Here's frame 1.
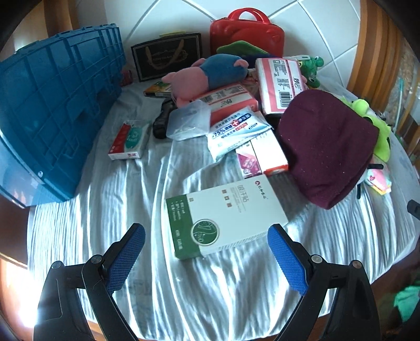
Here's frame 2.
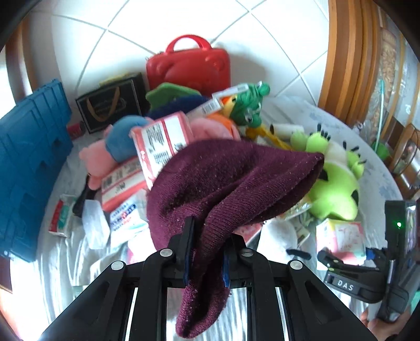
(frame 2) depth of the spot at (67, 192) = 33.3 cm.
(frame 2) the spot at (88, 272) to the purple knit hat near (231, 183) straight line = 29.5 cm.
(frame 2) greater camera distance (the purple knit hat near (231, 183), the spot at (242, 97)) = The spot at (242, 97).
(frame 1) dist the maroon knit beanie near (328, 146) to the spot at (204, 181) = 19.7 cm.
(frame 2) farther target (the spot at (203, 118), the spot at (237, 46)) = The spot at (237, 46).
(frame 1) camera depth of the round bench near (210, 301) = 15.0 cm.
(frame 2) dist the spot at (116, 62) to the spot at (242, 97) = 56.1 cm.
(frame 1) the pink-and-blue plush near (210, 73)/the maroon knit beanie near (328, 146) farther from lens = The pink-and-blue plush.
